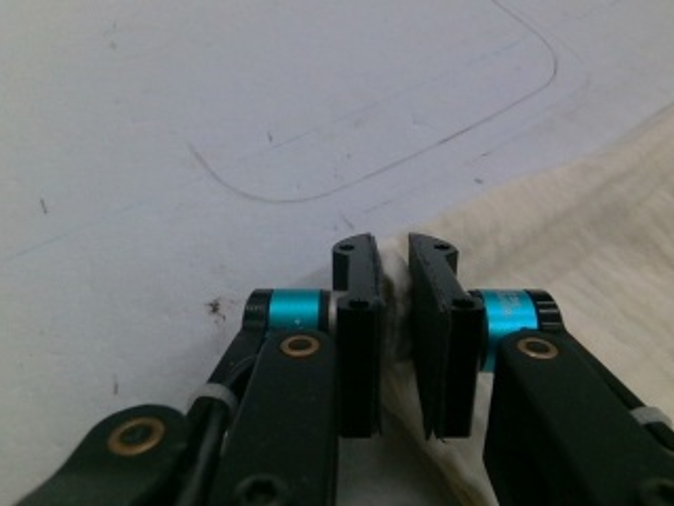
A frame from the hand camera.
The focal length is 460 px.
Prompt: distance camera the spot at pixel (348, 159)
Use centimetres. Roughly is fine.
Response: 14

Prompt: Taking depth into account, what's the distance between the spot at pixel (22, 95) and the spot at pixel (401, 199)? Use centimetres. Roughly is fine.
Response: 13

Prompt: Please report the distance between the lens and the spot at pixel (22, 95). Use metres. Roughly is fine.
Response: 0.15

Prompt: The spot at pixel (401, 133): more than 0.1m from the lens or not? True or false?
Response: true

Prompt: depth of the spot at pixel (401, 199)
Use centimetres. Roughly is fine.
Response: 14

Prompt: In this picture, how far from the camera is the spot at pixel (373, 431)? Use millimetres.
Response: 81

